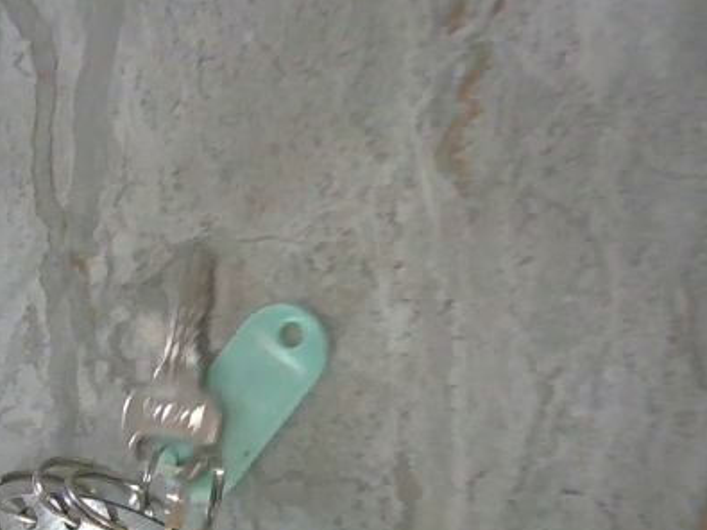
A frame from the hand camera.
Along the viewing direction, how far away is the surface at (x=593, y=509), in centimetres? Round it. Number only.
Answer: 14
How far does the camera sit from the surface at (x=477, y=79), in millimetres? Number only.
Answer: 165
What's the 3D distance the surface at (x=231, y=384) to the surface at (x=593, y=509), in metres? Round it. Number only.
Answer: 0.08
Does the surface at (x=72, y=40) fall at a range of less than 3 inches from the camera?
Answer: no
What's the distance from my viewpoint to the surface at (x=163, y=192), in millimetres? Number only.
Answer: 172
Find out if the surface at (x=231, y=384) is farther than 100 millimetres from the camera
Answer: yes
